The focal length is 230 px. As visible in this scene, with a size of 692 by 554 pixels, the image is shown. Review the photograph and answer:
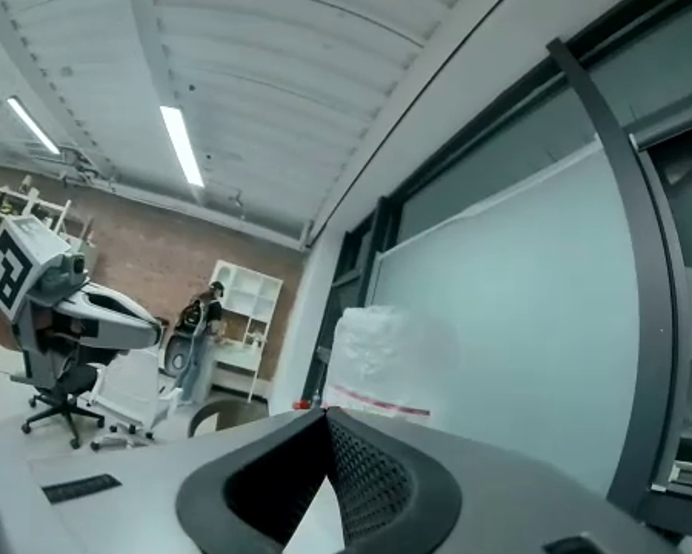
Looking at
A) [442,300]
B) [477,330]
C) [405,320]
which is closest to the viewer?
[405,320]

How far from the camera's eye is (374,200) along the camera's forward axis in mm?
2259

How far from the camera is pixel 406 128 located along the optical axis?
1437 millimetres

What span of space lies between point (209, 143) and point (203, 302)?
1.773 m

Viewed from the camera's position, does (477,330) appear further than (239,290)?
No

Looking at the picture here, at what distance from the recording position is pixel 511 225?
33.33 inches

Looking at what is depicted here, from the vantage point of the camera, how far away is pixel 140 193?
2813 mm

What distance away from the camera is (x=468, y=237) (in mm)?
1072

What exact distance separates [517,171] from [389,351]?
3.849 ft

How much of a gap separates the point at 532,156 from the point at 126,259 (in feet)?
15.637

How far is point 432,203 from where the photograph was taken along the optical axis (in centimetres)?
161.3

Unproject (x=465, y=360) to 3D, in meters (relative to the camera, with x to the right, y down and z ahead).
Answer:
(0.495, 0.340, 0.867)

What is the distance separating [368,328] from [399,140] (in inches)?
64.01

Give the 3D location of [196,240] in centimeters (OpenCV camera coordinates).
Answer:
(-237.8, -60.4, 328.8)

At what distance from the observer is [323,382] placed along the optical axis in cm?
244.2

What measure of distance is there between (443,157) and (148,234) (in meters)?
4.137

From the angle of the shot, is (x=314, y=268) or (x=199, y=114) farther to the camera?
(x=314, y=268)

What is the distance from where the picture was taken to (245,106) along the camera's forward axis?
169.6 centimetres

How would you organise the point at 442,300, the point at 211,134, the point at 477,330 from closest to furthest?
the point at 477,330
the point at 442,300
the point at 211,134

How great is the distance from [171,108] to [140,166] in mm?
2293

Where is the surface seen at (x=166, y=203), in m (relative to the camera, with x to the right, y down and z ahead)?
(-2.742, -1.170, 2.967)

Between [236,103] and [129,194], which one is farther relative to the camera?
[129,194]

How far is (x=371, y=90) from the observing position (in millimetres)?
1410
